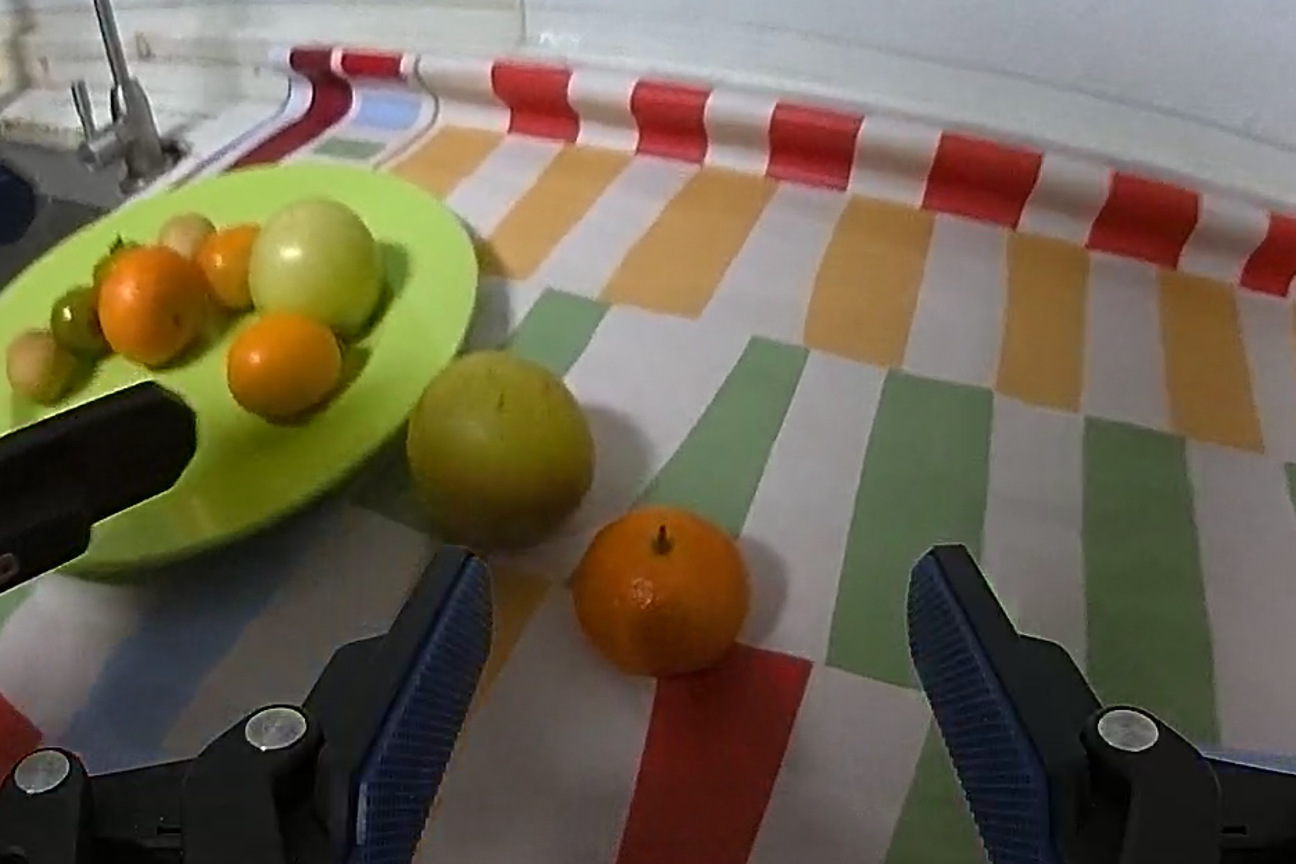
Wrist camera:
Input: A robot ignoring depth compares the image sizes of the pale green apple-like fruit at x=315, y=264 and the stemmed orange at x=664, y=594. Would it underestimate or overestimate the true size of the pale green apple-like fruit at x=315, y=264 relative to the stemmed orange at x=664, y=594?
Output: underestimate
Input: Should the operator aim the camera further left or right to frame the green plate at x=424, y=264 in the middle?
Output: left
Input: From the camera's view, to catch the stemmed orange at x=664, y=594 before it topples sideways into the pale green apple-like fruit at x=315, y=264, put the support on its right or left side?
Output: left
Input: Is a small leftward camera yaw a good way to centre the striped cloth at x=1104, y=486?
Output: no
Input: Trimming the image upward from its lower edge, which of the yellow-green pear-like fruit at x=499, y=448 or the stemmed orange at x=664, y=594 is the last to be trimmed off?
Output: the yellow-green pear-like fruit
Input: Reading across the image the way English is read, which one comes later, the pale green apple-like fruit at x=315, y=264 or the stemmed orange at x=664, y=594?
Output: the stemmed orange
